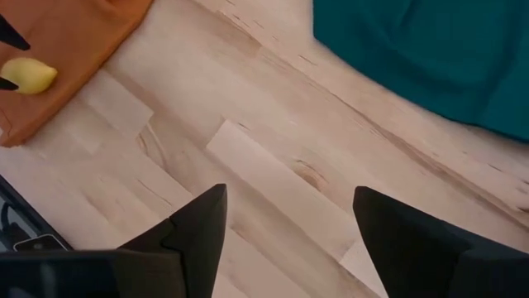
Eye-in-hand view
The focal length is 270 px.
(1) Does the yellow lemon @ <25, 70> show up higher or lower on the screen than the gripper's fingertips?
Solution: The yellow lemon @ <25, 70> is higher in the photo.
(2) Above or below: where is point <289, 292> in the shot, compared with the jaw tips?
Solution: In the shot, point <289, 292> is below the jaw tips.
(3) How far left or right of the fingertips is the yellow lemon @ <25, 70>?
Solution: Probably 295 mm to the left.
